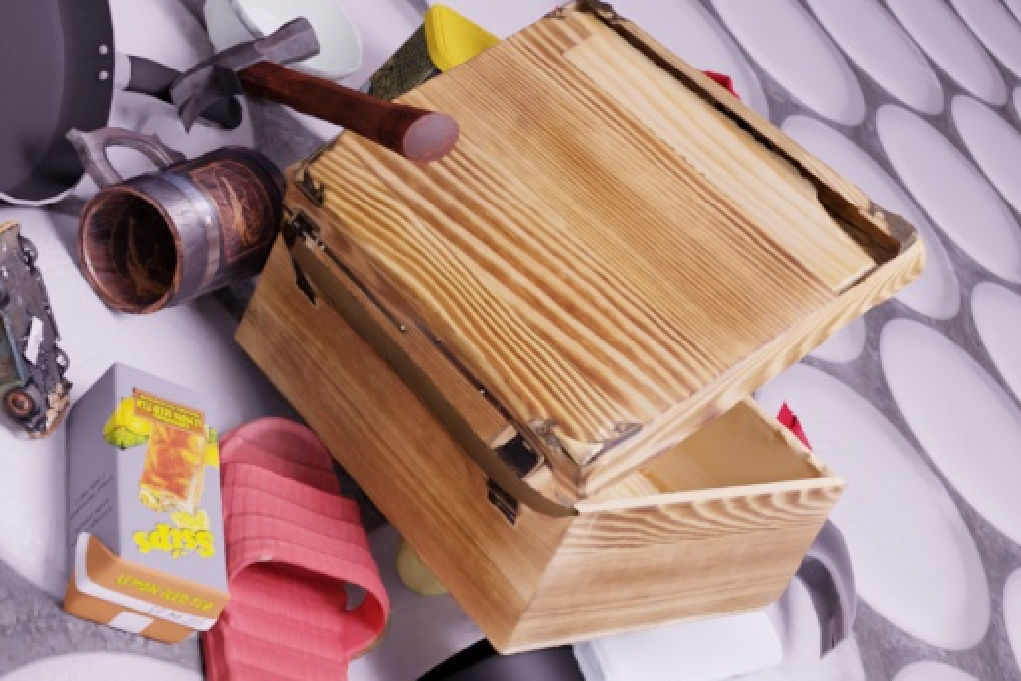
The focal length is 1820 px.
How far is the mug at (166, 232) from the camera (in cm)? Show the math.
Edge pixels: (80, 219), (281, 219)
True size across the line of sight ~ 11.6 cm
Size in pixels = 281 - 80 = 201 px
Depth = focal length * true size / size in pixels = 1820 * 11.6 / 201 = 105.0 cm
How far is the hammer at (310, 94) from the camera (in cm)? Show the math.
Edge pixels: (164, 90), (458, 137)
True size across the line of sight ~ 16.9 cm
Size in pixels = sqrt((458 - 164)**2 + (137 - 90)**2) = 298 px
Depth = focal length * true size / size in pixels = 1820 * 16.9 / 298 = 103.2 cm
